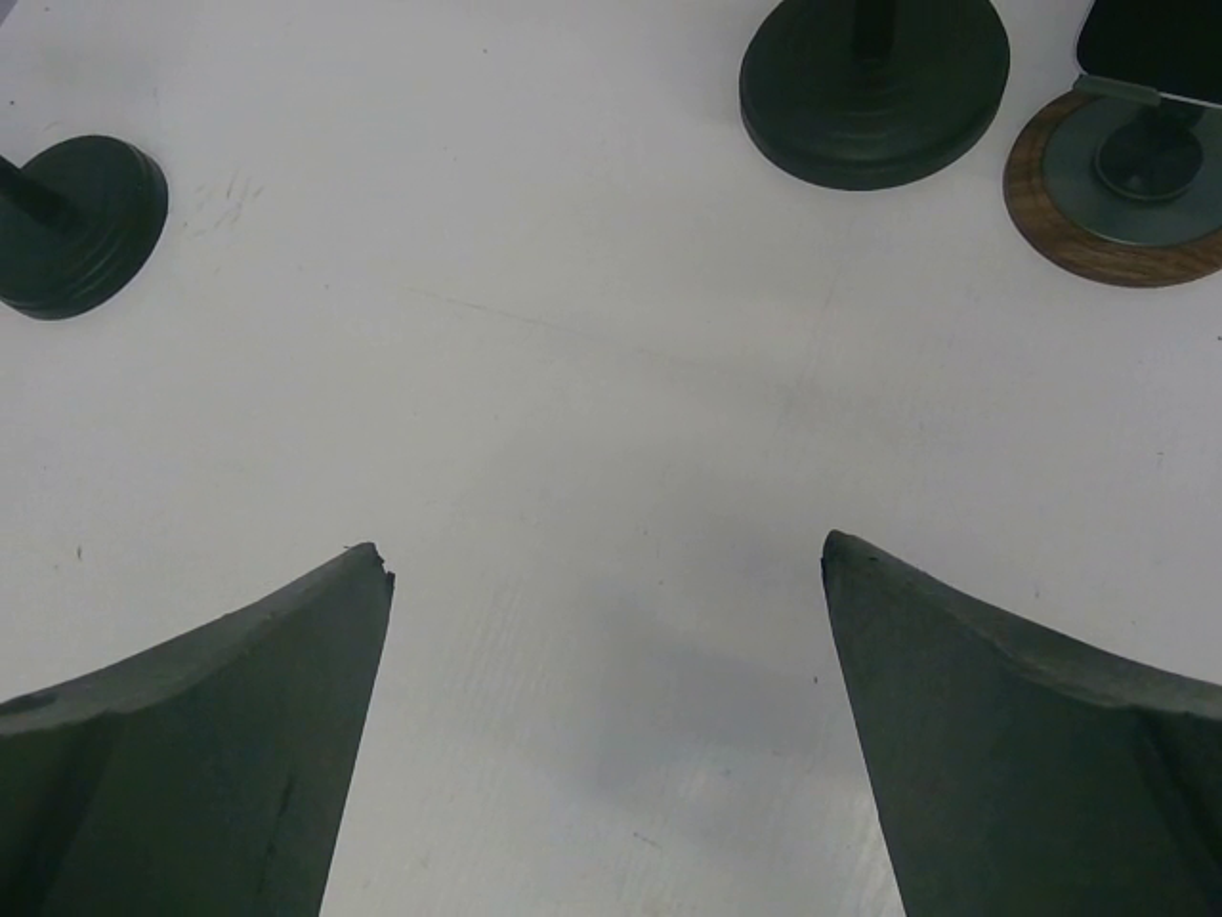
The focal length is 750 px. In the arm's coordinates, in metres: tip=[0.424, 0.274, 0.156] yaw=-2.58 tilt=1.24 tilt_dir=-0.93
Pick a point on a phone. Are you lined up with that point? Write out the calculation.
Phone: pixel (1159, 46)
Going straight down, the gripper lands at: (699, 641)
Gap right in the image ≈ 0.156 m
Gap up in the image ≈ 0.160 m
Image right, in the arm's axes = (cos(yaw), sin(yaw)) = (cos(-2.58), sin(-2.58)) = (-0.846, -0.533)
Image up, in the arm's axes = (-sin(yaw), cos(yaw)) = (0.533, -0.846)
Move = gap right * image right + gap up * image up = 0.156 * (-0.846, -0.533) + 0.160 * (0.533, -0.846) = (-0.047, -0.219) m
Target = tip + move = (0.424, 0.274) + (-0.047, -0.219) = (0.377, 0.055) m
Distance to move = sqrt((-0.047)^2 + (-0.219)^2) = 0.224 m
Lined up (within 0.02 m)? 0.224 >= 0.02, so no
